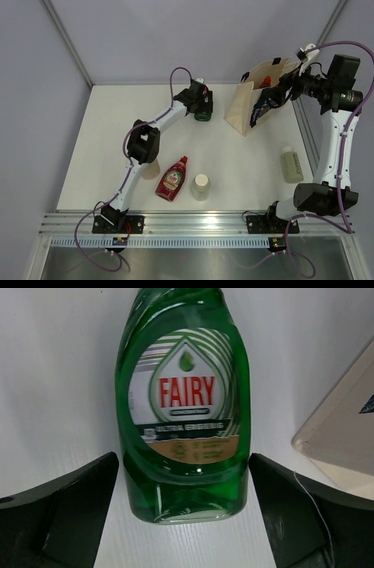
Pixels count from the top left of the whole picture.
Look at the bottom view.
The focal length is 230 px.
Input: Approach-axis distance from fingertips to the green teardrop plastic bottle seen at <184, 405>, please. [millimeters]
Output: Around 11 mm to go.
